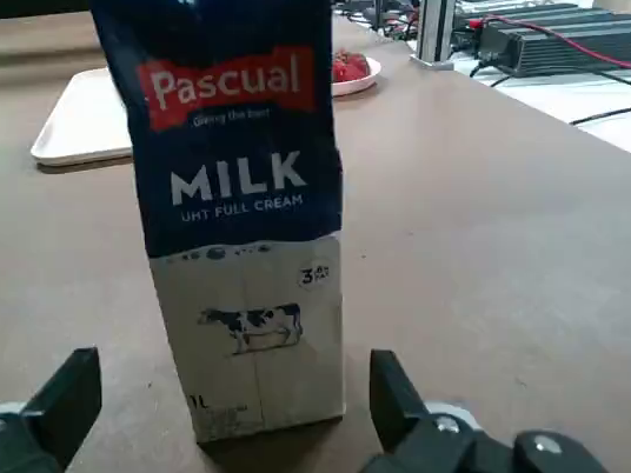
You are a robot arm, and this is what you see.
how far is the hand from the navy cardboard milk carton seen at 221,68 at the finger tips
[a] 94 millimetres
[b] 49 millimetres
a
